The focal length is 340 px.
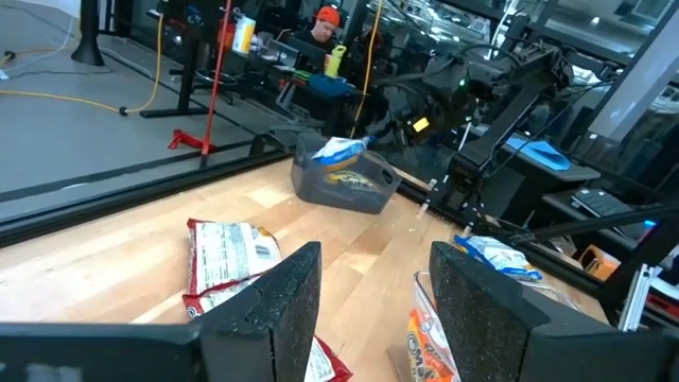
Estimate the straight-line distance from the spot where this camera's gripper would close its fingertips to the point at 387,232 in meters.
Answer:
0.531

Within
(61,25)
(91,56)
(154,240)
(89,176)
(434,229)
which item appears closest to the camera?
(154,240)

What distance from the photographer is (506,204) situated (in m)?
1.197

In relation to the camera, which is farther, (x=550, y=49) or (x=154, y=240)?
(x=550, y=49)

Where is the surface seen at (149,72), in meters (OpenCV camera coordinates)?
(-1.822, -1.143, 3.202)

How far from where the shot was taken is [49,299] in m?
0.296

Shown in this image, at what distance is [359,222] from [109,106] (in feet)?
8.341

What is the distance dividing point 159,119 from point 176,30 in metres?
0.678

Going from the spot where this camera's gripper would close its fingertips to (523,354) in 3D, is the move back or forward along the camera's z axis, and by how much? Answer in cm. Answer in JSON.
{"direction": "back", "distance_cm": 5.1}

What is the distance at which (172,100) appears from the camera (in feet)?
9.603

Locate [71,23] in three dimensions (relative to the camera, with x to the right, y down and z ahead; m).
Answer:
(-2.667, -1.676, 3.342)

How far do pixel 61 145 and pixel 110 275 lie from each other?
2015mm

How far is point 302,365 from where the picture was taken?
8.2 centimetres

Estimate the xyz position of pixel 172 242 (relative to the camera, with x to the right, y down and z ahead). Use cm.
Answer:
(-20.4, 5.8, 41.0)

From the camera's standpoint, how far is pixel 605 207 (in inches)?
43.43

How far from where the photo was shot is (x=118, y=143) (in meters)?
2.070

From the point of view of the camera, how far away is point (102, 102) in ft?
7.995

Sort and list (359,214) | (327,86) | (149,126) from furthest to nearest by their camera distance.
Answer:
(149,126) → (327,86) → (359,214)

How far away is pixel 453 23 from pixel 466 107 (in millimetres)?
2974

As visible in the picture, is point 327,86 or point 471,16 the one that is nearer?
point 327,86

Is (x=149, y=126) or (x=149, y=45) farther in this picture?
(x=149, y=45)

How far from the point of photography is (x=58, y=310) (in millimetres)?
291

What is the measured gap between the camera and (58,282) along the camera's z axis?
0.312 m

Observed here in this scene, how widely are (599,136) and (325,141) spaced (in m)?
0.892

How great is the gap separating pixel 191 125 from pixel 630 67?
2636 millimetres

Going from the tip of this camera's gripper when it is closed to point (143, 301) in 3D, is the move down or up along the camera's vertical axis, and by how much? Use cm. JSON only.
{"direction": "down", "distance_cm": 8.5}

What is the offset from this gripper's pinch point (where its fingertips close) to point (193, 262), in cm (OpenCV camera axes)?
(-17.3, 5.6, 26.4)
